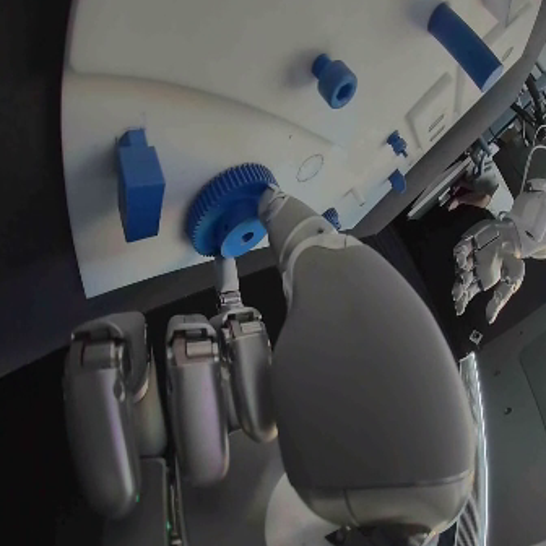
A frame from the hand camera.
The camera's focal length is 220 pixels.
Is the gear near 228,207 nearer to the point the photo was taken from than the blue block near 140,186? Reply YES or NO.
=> NO
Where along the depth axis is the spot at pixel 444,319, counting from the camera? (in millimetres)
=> 2042 mm
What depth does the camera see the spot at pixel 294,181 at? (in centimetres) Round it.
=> 16 cm
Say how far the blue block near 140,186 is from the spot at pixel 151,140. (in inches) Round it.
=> 1 in
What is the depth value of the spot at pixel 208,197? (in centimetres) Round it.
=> 11 cm
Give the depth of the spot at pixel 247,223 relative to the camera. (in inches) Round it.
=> 5 in
